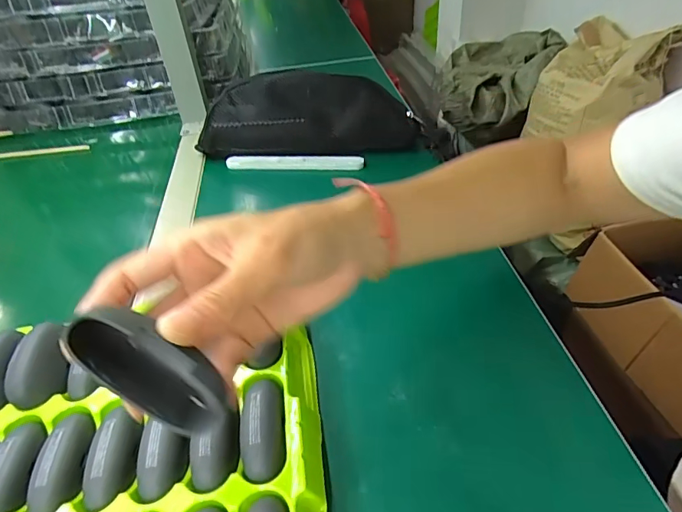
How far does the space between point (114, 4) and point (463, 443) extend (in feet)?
2.210

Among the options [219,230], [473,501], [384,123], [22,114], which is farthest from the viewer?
[22,114]

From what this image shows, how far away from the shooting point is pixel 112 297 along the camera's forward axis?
0.204 meters

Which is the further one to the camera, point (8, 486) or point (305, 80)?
point (305, 80)

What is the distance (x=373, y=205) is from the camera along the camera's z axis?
263mm

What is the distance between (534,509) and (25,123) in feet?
2.739

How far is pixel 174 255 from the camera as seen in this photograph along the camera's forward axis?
0.719 feet

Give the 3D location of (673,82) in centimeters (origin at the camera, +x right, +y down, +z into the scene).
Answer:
(75.8, -39.5, 102.0)

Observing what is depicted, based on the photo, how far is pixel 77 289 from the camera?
2.768ft

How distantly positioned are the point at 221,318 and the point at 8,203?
754 mm

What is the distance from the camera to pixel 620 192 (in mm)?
321

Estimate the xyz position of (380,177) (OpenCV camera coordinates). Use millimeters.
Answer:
(50, -99, 564)

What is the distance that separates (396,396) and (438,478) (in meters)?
0.059

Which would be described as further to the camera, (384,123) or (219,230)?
(384,123)

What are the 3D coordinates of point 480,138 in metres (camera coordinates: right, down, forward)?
(0.440, -0.370, 1.411)

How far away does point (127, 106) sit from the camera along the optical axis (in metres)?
0.710

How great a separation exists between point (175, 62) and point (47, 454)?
539 mm

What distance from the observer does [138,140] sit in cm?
75.0

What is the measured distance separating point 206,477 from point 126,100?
25.30 inches

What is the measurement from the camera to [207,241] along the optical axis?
0.224 meters

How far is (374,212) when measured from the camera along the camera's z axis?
0.863 ft

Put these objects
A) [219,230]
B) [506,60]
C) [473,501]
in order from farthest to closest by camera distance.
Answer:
[506,60]
[473,501]
[219,230]

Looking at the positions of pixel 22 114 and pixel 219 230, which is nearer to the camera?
pixel 219 230
